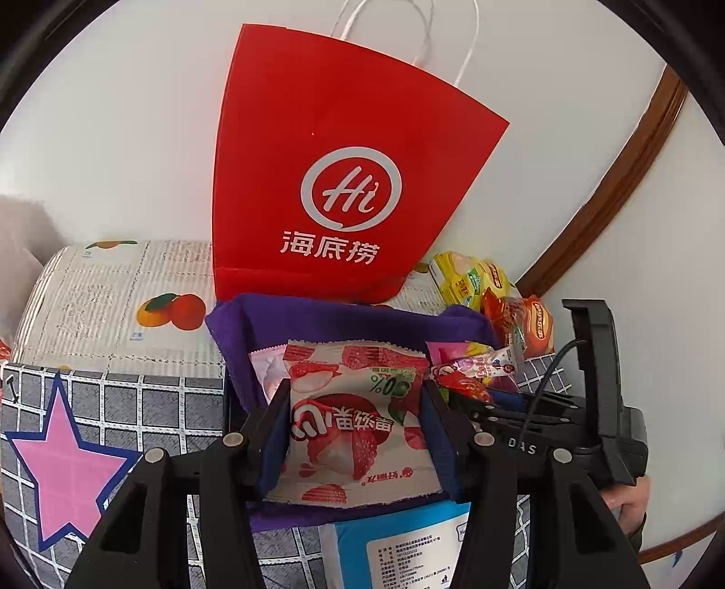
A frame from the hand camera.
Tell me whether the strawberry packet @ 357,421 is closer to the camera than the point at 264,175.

Yes.

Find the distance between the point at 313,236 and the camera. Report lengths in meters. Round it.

0.24 meters.

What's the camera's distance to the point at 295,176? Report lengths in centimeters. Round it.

19 centimeters.

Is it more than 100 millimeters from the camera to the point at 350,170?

Yes.

